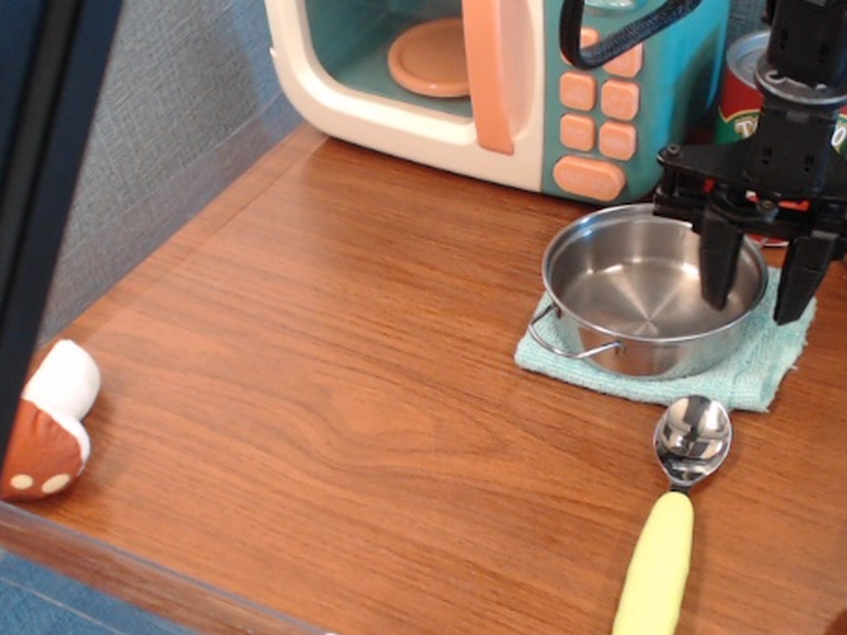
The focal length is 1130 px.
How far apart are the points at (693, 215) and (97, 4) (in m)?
0.35
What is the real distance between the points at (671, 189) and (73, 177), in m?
0.35
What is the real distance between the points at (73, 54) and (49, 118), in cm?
0.9
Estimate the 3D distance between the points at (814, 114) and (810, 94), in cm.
1.2
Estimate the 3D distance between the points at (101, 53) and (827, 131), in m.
0.33
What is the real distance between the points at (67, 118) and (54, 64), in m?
0.008
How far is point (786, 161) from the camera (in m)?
0.44
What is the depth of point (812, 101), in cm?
41.1
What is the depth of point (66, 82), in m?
0.15
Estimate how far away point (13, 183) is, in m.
0.15
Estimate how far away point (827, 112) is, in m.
0.42
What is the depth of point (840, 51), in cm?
40.1
